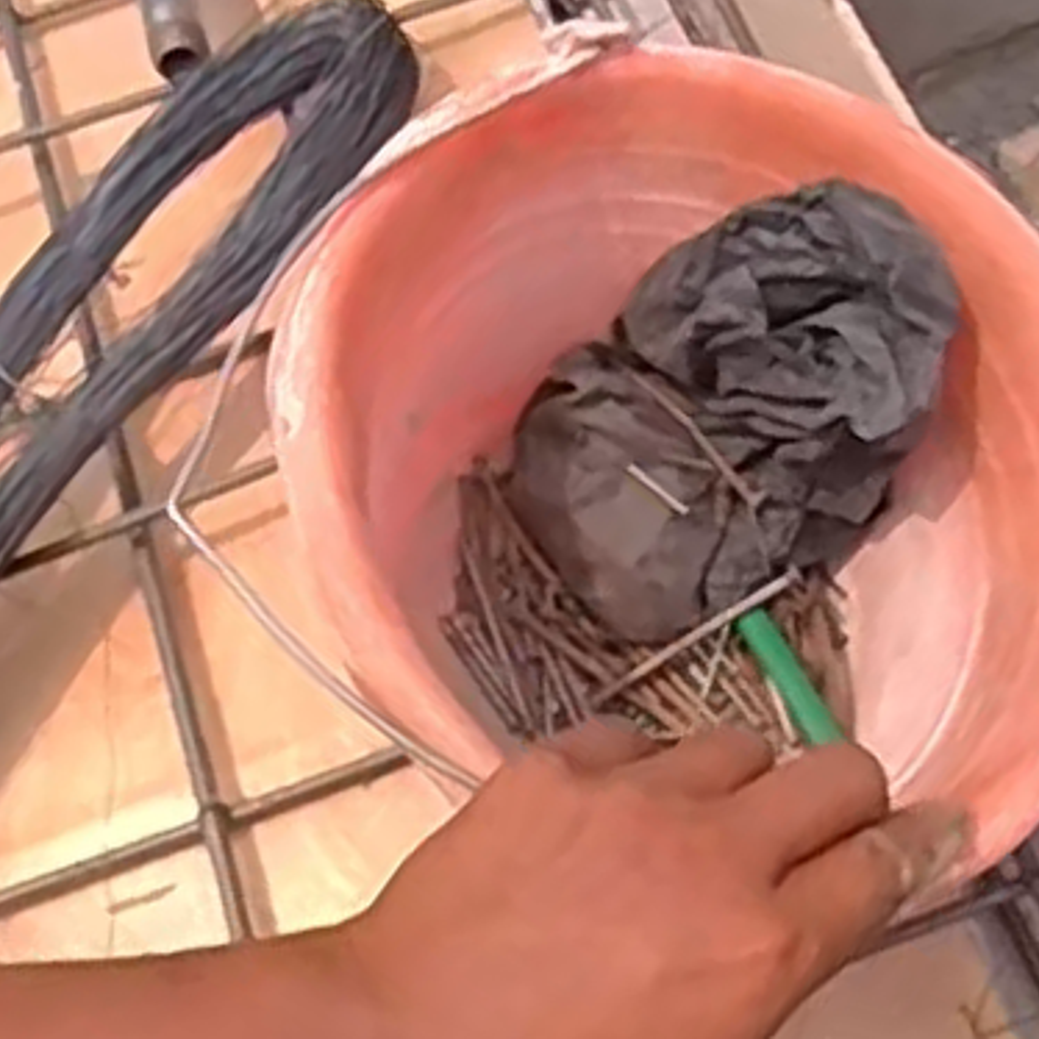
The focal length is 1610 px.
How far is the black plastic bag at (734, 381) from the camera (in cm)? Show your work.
Edge pixels: (549, 563), (940, 252)
True size ≈ 15.9 cm
Size in pixels = sqrt((940 - 549)^2 + (563 - 252)^2) = 500 px
Depth = focal length * true size / size in pixels = 1610 * 15.9 / 500 = 51.2 cm
